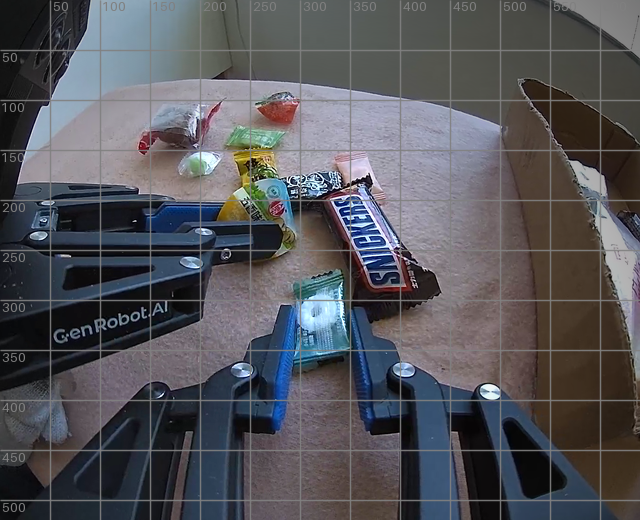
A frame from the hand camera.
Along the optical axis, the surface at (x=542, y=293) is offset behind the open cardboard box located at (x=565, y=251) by twenty-one millimetres.
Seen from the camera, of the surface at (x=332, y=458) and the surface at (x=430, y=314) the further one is the surface at (x=430, y=314).
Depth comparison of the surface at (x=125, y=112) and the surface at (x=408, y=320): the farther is the surface at (x=125, y=112).
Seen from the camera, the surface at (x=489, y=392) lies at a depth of sixty-five millimetres.
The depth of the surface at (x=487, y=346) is one hundred fifteen millimetres.
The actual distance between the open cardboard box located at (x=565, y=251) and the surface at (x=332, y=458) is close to one hundred thirty-two millimetres.
